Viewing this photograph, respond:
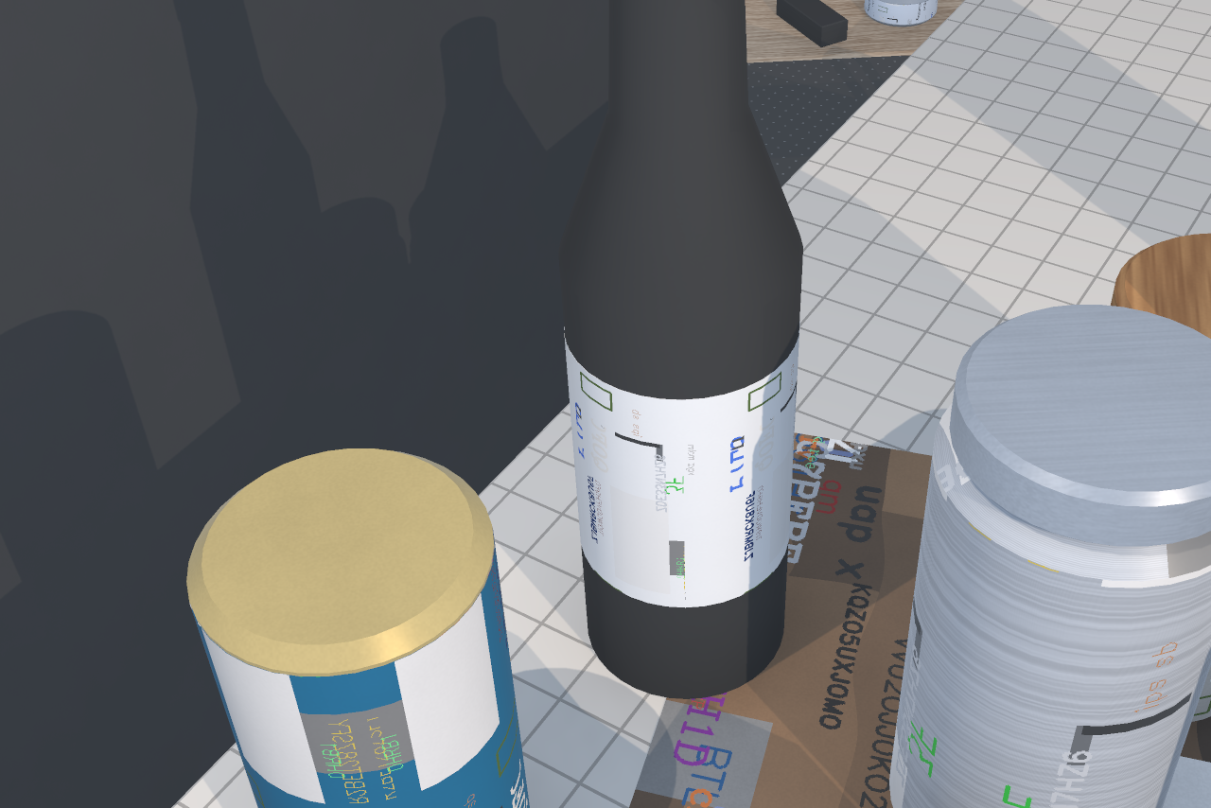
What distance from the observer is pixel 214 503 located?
75.8 centimetres

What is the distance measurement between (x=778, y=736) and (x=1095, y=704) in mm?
122

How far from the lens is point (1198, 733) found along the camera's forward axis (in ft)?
1.39

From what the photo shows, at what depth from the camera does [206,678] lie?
2.630ft

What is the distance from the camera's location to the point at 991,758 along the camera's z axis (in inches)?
13.68

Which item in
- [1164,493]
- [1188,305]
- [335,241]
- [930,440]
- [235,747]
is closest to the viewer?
[1164,493]

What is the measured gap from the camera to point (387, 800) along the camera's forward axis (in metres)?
0.33

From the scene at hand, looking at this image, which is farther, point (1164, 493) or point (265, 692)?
point (265, 692)

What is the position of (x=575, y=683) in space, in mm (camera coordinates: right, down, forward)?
(-9, 82, 447)

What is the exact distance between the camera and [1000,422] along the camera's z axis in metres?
0.31

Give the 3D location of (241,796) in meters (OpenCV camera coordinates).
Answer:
(-0.101, 0.109, 0.422)

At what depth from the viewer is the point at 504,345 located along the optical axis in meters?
0.95

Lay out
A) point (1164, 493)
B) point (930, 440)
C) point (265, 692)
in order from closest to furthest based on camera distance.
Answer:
point (1164, 493) < point (265, 692) < point (930, 440)

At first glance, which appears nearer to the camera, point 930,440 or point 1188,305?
point 1188,305

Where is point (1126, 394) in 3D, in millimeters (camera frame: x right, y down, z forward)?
(107, -2, 311)

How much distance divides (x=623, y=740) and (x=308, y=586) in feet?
0.48

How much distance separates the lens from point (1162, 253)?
1.232ft

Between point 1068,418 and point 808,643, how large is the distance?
16.6 cm

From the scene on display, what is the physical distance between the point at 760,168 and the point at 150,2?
0.36m

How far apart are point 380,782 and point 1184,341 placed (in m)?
0.20

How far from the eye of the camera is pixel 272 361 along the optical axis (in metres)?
0.76

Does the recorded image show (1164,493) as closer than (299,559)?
Yes

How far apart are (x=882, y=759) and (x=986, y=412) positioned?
14.9cm
